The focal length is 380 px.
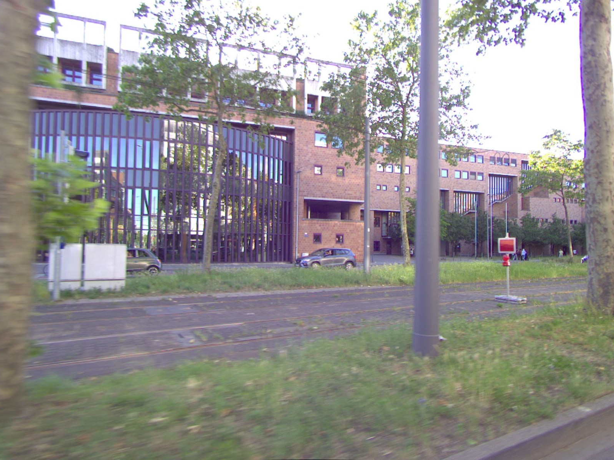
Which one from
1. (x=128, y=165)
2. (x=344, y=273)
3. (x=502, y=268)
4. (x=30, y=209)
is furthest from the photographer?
(x=128, y=165)

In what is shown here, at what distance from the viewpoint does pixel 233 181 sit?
1315 inches

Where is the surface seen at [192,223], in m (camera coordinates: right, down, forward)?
(-10.73, -0.61, 35.65)

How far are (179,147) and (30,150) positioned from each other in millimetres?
35000

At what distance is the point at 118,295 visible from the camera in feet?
35.2

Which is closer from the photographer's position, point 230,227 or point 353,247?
point 230,227

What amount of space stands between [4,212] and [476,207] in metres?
65.5

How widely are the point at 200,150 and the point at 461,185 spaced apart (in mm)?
54779

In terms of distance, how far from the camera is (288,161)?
3749cm

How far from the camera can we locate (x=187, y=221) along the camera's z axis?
102ft

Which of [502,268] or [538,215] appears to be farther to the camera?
[538,215]

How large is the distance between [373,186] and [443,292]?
56.3 metres

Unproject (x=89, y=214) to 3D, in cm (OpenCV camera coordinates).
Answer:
(-191, -13, 336)

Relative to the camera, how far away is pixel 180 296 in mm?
10938

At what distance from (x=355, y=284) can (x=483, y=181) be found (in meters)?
70.0

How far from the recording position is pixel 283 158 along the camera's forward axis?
3719 cm

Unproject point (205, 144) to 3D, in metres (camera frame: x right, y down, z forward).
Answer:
(-8.57, -6.94, 32.00)

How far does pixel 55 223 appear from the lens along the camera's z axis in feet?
9.72

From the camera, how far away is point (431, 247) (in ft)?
15.1

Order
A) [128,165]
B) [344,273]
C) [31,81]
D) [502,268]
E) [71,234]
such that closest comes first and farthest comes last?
[31,81]
[71,234]
[344,273]
[502,268]
[128,165]

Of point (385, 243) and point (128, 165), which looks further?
point (385, 243)

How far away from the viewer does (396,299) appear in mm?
10665

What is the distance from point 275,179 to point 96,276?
25.4 meters
